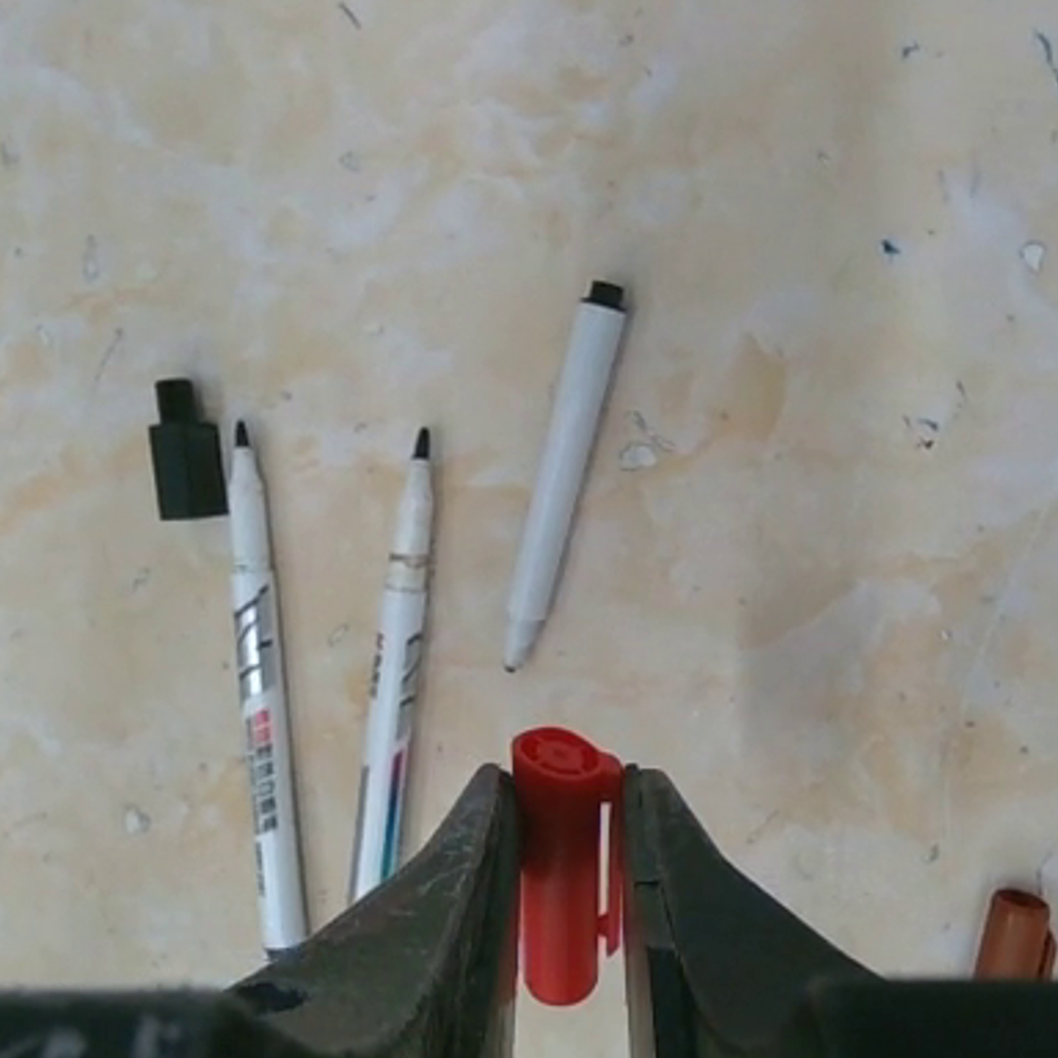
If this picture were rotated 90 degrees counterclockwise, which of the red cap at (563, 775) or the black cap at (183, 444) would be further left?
the black cap
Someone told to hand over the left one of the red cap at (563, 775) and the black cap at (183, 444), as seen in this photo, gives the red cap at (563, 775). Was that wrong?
yes
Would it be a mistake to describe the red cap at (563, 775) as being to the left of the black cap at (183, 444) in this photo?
yes
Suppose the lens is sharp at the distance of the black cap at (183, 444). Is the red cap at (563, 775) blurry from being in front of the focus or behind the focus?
in front of the focus
